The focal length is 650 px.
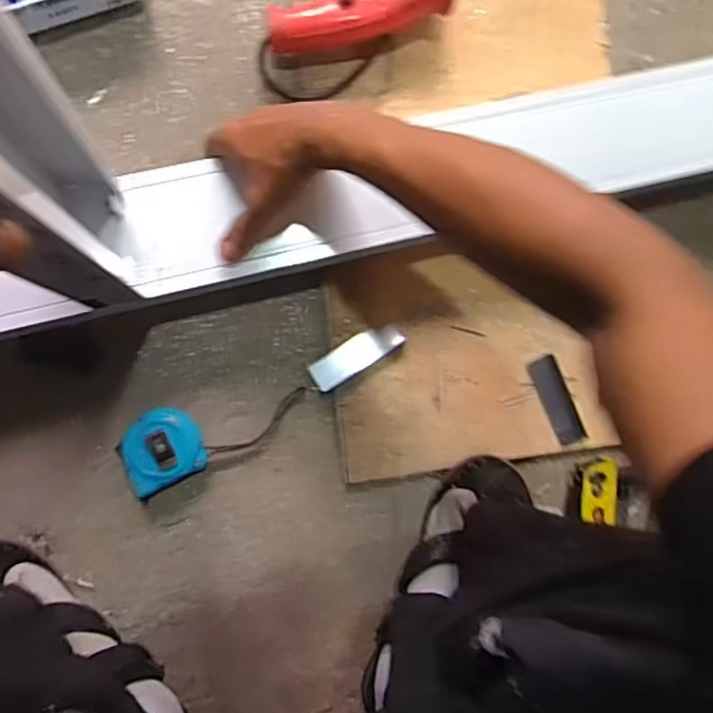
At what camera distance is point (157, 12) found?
1.960 ft

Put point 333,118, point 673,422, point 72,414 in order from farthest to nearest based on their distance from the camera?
point 72,414
point 333,118
point 673,422

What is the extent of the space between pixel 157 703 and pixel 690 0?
2.772 feet

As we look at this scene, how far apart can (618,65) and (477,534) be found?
507 millimetres

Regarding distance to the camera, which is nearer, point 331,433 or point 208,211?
point 208,211

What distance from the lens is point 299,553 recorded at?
0.620 m

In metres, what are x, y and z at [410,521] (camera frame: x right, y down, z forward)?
(0.053, 0.162, 0.639)

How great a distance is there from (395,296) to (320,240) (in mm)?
100

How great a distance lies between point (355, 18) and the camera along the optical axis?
1.899ft

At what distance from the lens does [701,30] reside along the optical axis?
0.671m

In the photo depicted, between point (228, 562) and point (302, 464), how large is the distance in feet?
0.375

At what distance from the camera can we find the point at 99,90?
0.591 meters

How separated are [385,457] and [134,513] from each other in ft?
0.786

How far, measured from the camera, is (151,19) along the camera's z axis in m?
0.596

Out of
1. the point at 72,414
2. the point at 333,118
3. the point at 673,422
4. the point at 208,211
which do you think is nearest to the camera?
the point at 673,422

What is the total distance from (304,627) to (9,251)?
49.1 centimetres

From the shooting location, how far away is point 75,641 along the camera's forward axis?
1.720 ft

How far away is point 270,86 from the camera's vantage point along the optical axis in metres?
0.613

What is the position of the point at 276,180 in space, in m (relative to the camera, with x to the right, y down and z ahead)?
(-0.058, -0.128, 0.475)

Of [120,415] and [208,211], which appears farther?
[120,415]

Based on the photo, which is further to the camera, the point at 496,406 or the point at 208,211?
the point at 496,406

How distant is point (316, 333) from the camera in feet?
2.049

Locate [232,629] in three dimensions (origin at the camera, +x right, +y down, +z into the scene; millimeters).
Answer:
(-117, 258, 616)
